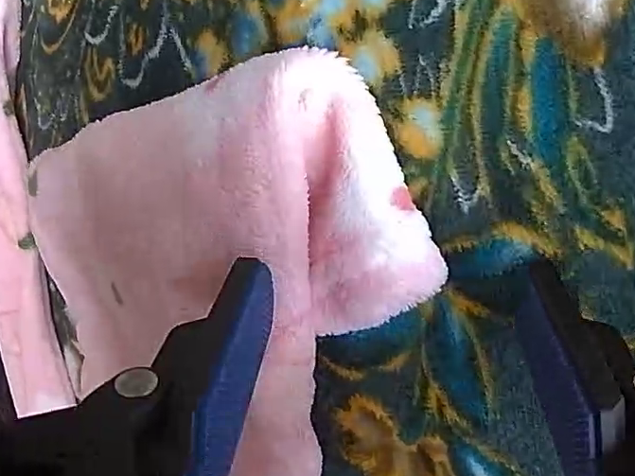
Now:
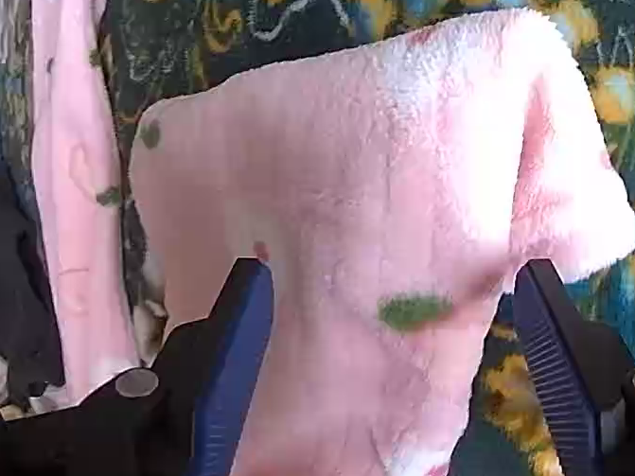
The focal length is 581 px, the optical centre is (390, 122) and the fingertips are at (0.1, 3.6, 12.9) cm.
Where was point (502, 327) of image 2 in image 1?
[342, 367]
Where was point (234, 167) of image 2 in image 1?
[89, 216]
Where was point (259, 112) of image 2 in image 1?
[99, 162]
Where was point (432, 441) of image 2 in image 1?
out of view
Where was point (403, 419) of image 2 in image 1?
[261, 456]
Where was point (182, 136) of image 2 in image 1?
[54, 186]
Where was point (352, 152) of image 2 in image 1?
[160, 201]
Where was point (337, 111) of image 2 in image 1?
[147, 161]
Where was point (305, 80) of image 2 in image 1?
[129, 130]
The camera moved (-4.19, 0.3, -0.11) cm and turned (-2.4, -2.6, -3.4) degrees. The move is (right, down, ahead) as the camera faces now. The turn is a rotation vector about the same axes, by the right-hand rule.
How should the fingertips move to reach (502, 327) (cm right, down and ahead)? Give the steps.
Same point in image 1: (342, 367)
Lens distortion: large, but it has little effect on this depth
Corrected for the turn = (342, 367) rotated by (2.4, 2.6, 3.4) degrees = (356, 336)
Disparity in x = 356 − 502 = -146 px
Pixels from centre = 356 − 390 = -34 px
Depth = (focal length × move right − pixels from centre × move ahead) ÷ disparity = (581 × (-4.19) − (-34) × (-0.11)) ÷ (-146) = (-2434.39 − 3.74) ÷ (-146) = -2438.13 ÷ (-146) = 16.7 cm
Right of the camera ≈ 3.4 cm
Down from the camera ≈ 6.2 cm
Offset = (right, down, depth) − fingertips = (3.4, 6.2, 16.7) − (0.1, 3.6, 12.9) = (3.3, 2.6, 3.8) cm
Would closing now pinch that exact spot? no
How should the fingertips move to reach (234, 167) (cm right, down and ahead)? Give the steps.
Same point in image 1: (89, 216)
Lens distortion: too large to triangulate
Estimated depth ≈ 16.8 cm
Right of the camera = (x − centre x) × depth ÷ focal length = (234 − 390) × 16.8 ÷ 581 = -4.5 cm
Down from the camera = (y − centre y) × depth ÷ focal length = (167 − 122) × 16.8 ÷ 581 = 1.3 cm
Offset = (right, down, depth) − fingertips = (-4.5, 1.3, 16.8) − (0.1, 3.6, 12.9) = (-4.6, -2.3, 3.9) cm
Would closing now pinch that exact spot? no
